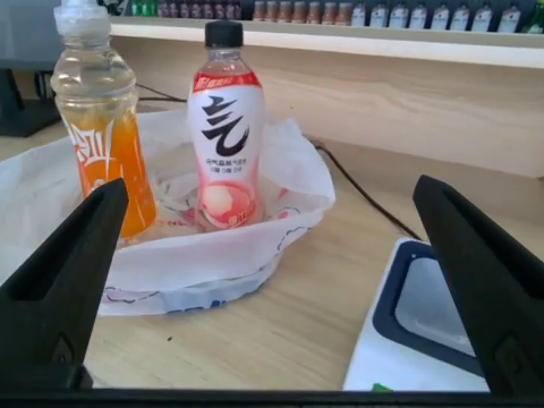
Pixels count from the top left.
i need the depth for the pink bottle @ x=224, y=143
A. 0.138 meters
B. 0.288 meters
B

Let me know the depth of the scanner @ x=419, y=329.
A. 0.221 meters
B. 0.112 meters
A

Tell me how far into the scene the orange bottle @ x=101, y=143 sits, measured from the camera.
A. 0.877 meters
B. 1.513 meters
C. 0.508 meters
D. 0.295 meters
D

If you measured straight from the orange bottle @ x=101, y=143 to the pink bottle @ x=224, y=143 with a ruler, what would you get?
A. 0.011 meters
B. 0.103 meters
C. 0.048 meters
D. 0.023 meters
B

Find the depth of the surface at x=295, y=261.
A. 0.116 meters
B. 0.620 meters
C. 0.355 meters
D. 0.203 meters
C

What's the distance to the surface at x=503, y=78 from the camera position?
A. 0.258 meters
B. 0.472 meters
B

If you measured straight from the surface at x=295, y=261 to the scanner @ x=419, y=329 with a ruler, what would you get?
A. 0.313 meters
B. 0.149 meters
B

